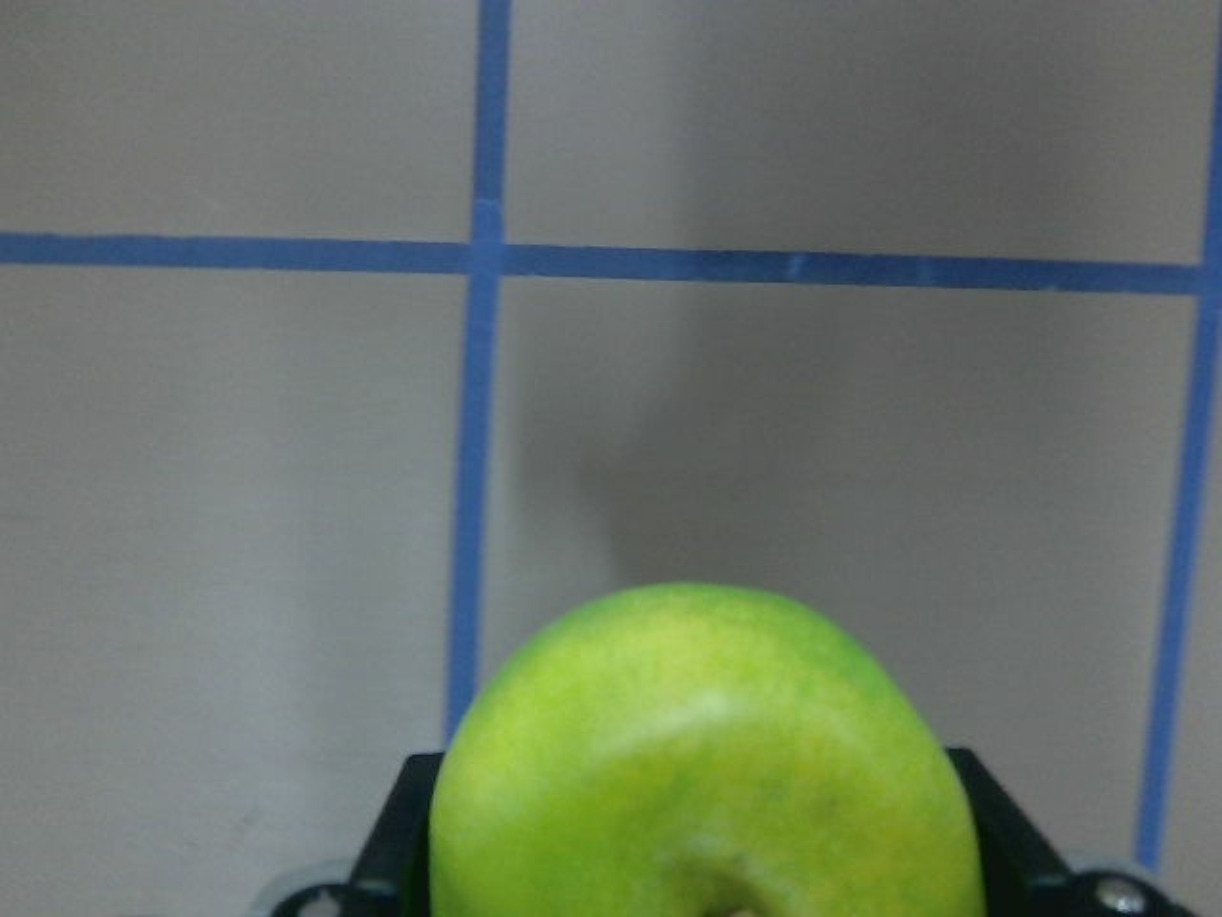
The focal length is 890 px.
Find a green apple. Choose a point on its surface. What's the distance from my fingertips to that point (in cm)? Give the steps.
Where the fingertips would meet: pixel (684, 779), depth ≈ 16.0 cm
Green apple: pixel (694, 749), depth ≈ 12.1 cm
Forward = object depth − fingertip depth = 12.1 − 16.0 = -3.9 cm
Right of the fingertips ≈ -0.2 cm
Down from the fingertips ≈ -1.8 cm
Straight-line distance = √(forward² + right² + down²) = √((-3.9)² + (-0.2)² + (-1.8)²) = 4.3 cm
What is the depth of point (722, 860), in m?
0.119
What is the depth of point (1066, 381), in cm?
28.4
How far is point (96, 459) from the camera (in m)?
0.271
